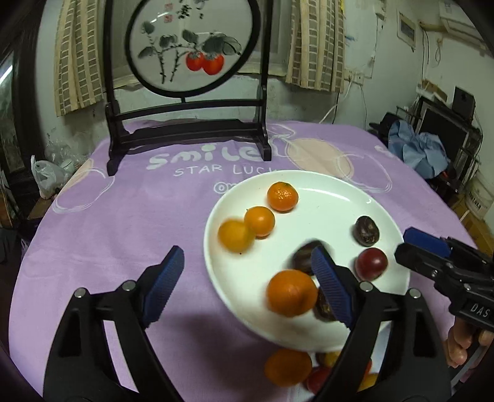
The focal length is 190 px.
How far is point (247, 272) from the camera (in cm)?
19.0
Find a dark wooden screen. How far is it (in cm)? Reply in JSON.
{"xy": [188, 62], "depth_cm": 29.2}
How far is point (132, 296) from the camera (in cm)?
6.3
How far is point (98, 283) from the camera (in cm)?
15.3
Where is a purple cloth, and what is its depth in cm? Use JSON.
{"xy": [123, 216], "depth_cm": 23.7}
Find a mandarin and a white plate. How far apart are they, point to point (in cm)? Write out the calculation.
Mandarin: pixel (282, 196), depth ≈ 24.6 cm
White plate: pixel (324, 186), depth ≈ 28.8 cm
Difference across the image ≈ 8.0 cm
Depth difference = 28.8 − 24.6 = 4.2 cm
Distance = √(difference across the image² + depth difference²) = √(8.0² + 4.2²) = 9.0 cm
